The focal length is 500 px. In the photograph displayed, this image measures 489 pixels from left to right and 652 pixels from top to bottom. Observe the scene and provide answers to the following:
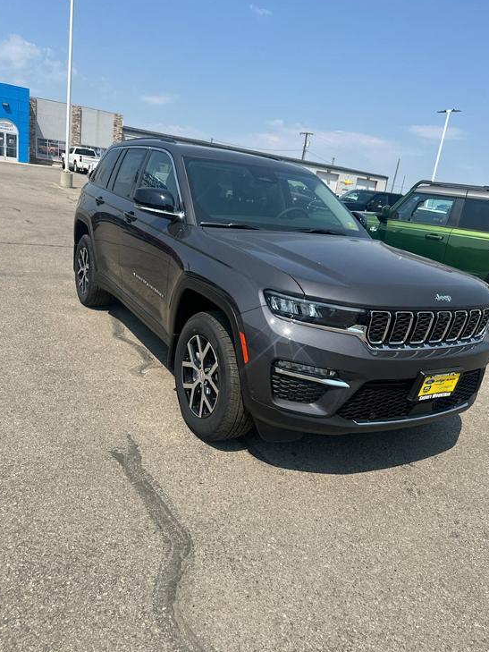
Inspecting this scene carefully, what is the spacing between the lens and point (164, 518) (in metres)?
2.53

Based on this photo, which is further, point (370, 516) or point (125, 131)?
point (125, 131)

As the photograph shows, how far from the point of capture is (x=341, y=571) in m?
2.34

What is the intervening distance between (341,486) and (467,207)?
19.9ft

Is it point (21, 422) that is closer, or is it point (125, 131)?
point (21, 422)

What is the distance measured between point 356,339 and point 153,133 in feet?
161

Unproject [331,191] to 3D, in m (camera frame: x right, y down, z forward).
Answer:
(0.80, -1.24, 4.65)

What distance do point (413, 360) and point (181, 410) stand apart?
1.58m

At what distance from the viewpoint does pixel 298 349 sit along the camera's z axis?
101 inches

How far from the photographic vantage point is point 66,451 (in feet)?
9.87

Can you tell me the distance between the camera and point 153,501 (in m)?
2.65

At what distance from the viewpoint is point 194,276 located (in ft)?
10.6

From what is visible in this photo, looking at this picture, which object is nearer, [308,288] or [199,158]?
[308,288]

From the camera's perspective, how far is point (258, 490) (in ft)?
9.36

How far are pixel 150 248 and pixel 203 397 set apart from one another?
1.39 meters

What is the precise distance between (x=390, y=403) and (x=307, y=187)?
7.79 feet

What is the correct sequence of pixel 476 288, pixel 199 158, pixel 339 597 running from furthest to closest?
pixel 199 158 > pixel 476 288 > pixel 339 597

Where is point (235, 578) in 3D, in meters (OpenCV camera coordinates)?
(-0.04, 1.12, 2.22)

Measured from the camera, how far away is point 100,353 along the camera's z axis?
4581mm

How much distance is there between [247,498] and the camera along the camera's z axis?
2.77 m

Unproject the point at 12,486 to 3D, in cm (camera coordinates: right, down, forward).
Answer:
(-123, 85, 265)

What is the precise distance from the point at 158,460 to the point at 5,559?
102 cm

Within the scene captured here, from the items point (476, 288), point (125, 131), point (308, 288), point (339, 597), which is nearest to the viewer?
point (339, 597)
